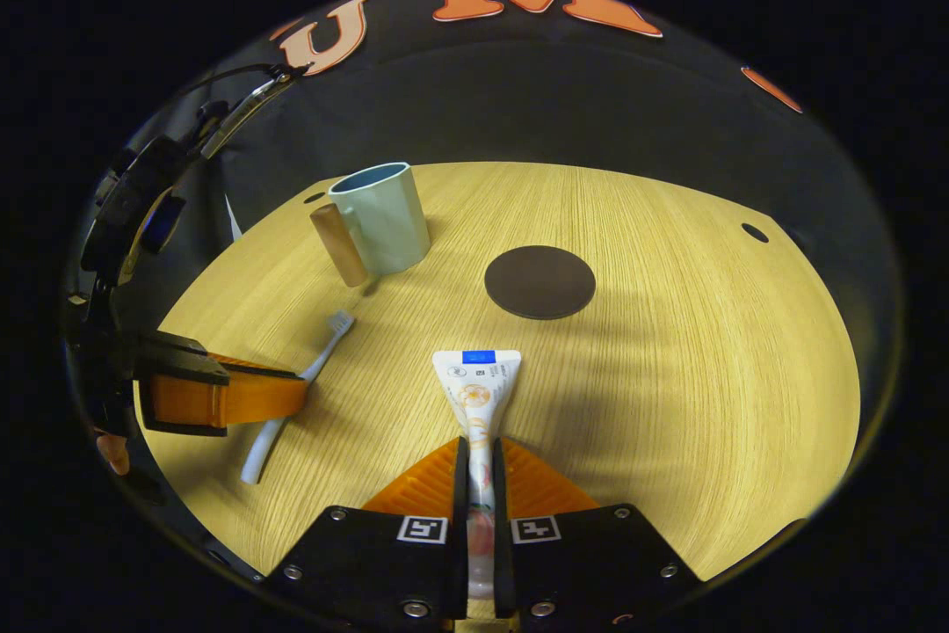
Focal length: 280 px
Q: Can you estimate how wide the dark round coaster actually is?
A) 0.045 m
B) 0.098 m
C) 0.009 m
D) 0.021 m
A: B
